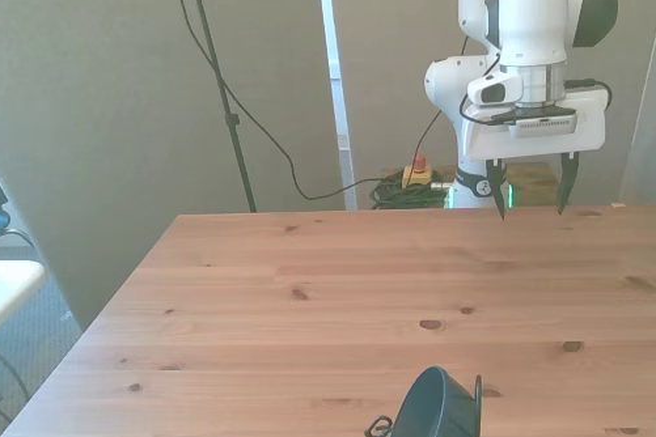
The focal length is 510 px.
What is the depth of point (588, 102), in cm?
68.5
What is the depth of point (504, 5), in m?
0.632
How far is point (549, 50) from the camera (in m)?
0.636
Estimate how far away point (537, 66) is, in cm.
65.3
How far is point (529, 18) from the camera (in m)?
0.618
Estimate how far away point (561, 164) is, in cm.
73.7
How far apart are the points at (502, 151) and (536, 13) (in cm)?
17.8
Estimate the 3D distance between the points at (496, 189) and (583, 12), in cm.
25.9
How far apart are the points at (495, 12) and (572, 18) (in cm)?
10.7
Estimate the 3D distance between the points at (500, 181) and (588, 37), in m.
0.228
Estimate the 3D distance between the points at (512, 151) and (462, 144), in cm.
7.0
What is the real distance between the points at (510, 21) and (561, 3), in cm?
6.2
